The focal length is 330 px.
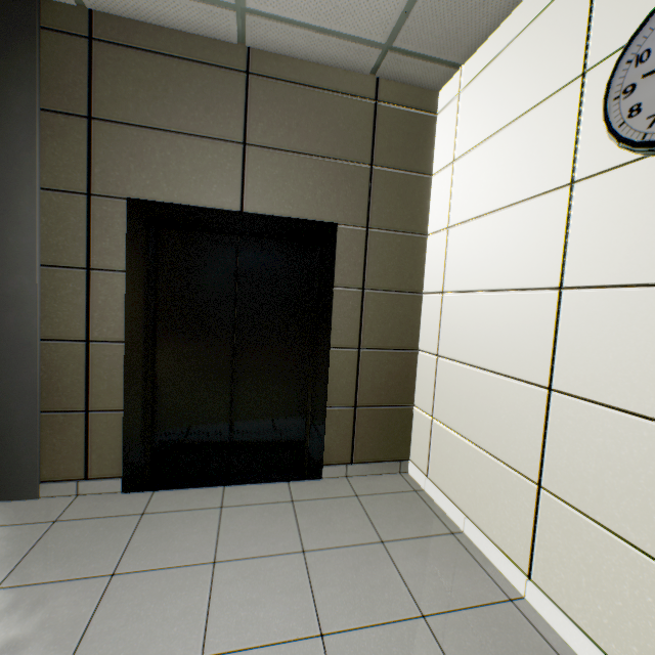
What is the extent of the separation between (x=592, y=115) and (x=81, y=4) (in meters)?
3.08

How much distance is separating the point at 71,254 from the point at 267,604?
2.43 metres

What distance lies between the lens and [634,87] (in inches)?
49.7

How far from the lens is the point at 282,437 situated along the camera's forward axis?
279 centimetres

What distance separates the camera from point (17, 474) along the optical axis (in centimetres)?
223

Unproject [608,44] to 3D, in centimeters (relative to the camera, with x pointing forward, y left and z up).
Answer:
(143, -123, 124)

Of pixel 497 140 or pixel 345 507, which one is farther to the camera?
pixel 345 507

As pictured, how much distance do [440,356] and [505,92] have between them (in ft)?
5.82

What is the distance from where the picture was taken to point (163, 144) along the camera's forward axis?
7.55ft

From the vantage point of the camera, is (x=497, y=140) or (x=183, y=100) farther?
(x=183, y=100)

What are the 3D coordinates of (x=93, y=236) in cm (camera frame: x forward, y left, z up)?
(225, 160, 62)

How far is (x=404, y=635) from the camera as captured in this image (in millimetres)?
1478

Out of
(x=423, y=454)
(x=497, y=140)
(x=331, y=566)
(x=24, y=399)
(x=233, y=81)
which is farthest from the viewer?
(x=423, y=454)

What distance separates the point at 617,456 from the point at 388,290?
181cm

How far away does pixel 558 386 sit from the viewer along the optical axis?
5.22 feet

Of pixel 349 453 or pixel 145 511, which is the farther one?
pixel 349 453

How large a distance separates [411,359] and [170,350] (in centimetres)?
199

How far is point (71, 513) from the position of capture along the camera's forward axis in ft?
7.05

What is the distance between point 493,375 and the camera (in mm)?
2006

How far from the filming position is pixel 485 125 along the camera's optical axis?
2.17 m

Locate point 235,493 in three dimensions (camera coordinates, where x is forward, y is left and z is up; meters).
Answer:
(2.47, 0.69, -1.26)

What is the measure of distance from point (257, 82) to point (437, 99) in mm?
1482

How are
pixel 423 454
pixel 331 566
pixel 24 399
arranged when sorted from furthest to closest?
pixel 423 454 → pixel 24 399 → pixel 331 566
